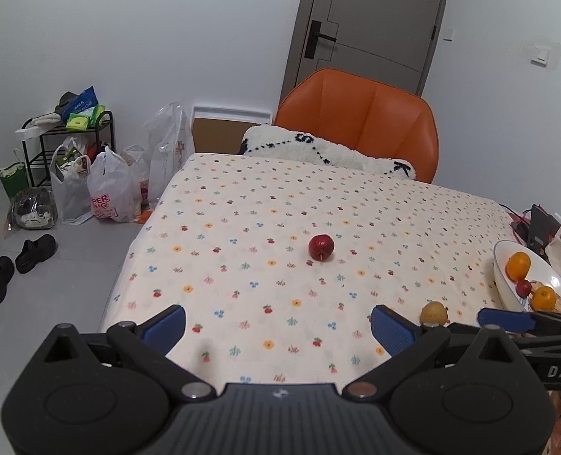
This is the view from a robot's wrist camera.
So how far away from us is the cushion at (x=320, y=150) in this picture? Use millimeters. It's roughly 721 mm from the lens.
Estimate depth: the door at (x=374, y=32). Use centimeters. 130.6 cm or so.
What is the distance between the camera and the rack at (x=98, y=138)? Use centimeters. Roughly 126.6 cm.
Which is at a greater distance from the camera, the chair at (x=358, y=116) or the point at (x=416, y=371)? The chair at (x=358, y=116) lies farther out.
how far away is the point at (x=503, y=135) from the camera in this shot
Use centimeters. I'd estimate 94.1 cm.
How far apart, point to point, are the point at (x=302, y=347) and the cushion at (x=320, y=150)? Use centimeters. 60.9 cm or so.
